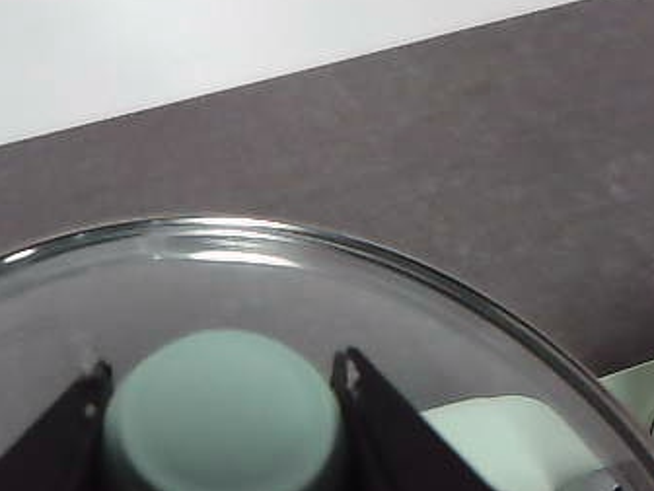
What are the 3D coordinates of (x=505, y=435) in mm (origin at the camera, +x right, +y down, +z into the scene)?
(31, 33, 166)

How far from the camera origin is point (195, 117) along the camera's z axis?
2.303ft

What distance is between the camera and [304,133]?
0.690 meters

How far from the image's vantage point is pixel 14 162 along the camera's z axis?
2.162 feet

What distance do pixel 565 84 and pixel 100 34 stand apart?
0.371 metres

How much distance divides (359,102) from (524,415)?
56.8 cm

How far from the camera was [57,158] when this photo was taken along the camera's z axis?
66.2cm

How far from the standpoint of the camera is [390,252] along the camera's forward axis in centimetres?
18.1

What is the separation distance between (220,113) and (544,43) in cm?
28.4

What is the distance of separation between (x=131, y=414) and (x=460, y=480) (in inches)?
1.48

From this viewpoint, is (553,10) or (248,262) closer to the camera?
(248,262)

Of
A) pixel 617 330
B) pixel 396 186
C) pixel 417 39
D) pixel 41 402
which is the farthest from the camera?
pixel 417 39

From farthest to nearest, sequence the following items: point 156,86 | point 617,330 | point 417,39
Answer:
point 417,39
point 156,86
point 617,330

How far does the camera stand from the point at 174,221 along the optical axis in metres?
0.178

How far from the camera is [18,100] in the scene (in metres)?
0.657

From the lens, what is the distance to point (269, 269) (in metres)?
0.177

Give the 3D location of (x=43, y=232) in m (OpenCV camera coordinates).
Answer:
(-0.199, -0.008, 0.607)

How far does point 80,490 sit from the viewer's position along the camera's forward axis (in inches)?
3.66

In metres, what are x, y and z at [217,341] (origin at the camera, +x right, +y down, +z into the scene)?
(-0.014, 0.012, 0.112)

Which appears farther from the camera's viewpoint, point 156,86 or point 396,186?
point 156,86

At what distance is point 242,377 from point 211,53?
62.2 cm

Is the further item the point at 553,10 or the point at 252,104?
the point at 553,10

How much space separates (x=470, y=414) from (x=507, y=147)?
0.532 metres
